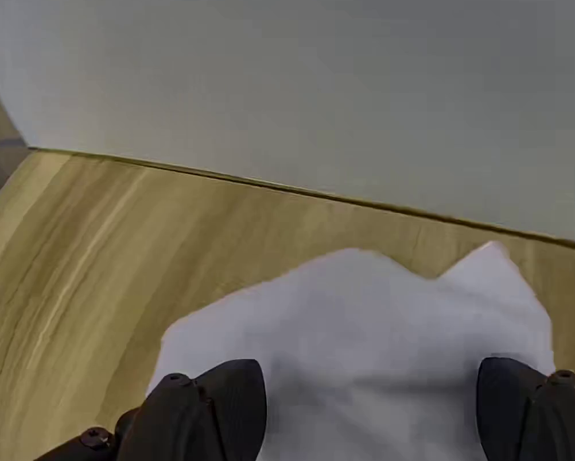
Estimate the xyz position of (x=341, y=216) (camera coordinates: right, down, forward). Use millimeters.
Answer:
(27, -7, 161)

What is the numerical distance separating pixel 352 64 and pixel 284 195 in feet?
0.294

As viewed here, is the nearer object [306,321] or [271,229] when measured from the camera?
[306,321]

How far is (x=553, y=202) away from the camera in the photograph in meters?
0.102

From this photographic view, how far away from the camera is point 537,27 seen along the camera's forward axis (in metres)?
0.059

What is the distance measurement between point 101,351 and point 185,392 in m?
0.107

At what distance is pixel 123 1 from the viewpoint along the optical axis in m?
0.110

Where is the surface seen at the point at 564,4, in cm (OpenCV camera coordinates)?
(6.8, -6.2, 4.9)

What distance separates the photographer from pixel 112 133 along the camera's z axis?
7.99 inches

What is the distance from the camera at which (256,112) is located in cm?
13.6

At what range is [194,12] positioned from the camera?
105mm

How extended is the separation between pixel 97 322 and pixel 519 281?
219mm

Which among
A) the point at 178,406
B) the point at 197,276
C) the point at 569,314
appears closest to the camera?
the point at 178,406

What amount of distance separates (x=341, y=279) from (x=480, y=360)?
6.8cm

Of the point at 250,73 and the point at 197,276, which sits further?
the point at 197,276

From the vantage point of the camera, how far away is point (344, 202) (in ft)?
0.541

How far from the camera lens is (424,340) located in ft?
0.379

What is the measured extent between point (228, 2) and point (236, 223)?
0.359ft

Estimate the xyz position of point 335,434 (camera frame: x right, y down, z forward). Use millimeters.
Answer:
(14, 76, 106)

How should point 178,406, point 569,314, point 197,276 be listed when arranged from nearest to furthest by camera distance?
point 178,406 < point 569,314 < point 197,276

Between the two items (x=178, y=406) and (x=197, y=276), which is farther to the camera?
(x=197, y=276)

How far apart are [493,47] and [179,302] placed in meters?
0.169

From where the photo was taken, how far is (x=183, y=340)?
0.472ft
